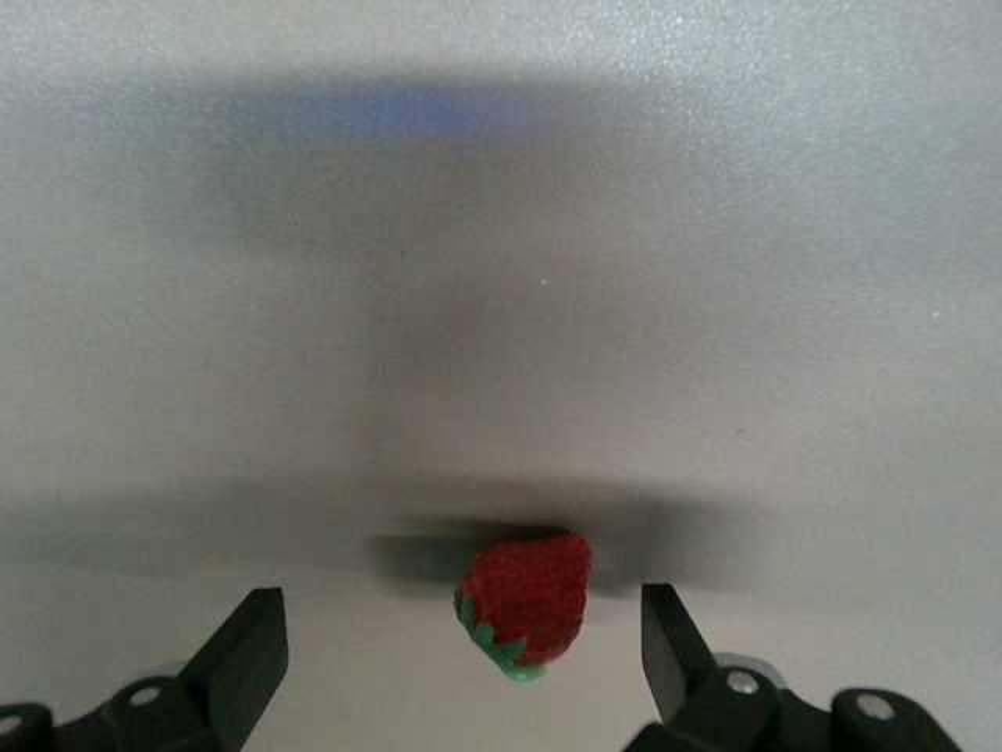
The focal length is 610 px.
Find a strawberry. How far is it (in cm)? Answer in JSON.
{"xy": [520, 596], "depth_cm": 14.1}
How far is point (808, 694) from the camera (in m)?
0.174
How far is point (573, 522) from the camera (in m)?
0.157
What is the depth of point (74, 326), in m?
0.146
